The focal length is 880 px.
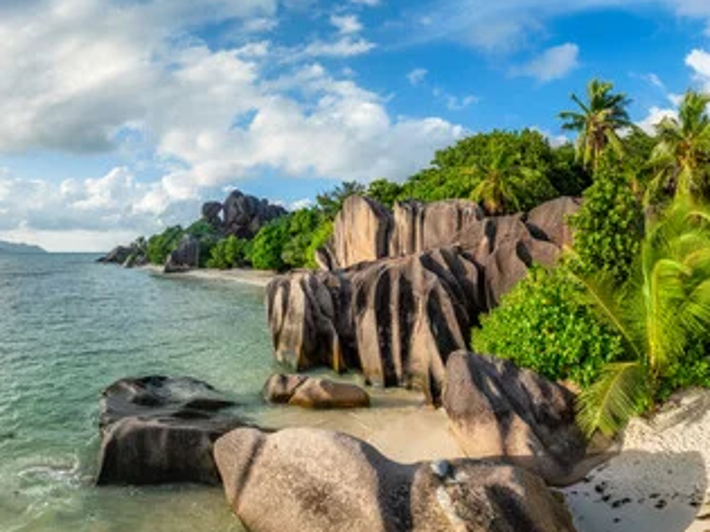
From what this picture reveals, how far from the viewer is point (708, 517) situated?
1526 centimetres

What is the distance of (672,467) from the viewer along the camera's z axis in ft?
56.6

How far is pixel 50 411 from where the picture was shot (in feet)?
75.4

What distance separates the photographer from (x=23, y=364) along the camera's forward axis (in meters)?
31.6

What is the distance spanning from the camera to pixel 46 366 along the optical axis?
31.0 m

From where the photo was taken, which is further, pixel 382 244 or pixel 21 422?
pixel 382 244

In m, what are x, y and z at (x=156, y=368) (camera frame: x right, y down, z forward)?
(-7.07, 3.68, 30.93)

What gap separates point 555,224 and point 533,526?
72.0 ft

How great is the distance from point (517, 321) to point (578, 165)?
5098cm

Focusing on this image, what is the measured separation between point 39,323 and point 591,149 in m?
36.6

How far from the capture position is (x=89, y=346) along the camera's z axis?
1461 inches

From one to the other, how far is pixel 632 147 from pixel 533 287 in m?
50.9

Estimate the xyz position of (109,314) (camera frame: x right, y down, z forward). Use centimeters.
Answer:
(-1515, 304, 5303)

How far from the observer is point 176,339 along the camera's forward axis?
39.6 metres

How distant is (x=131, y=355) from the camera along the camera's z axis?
34427mm

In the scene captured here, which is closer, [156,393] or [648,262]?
[648,262]

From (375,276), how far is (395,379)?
11.5ft

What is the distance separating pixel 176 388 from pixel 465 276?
957 centimetres

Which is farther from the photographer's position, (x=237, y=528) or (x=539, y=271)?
(x=539, y=271)

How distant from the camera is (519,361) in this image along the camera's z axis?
2029cm

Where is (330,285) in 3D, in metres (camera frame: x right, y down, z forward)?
(-1.10, 0.67, 31.60)

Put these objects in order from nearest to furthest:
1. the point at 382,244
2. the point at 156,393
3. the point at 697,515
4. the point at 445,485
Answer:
the point at 445,485 → the point at 697,515 → the point at 156,393 → the point at 382,244

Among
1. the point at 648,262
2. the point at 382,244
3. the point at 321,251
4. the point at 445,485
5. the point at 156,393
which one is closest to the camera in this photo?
the point at 445,485
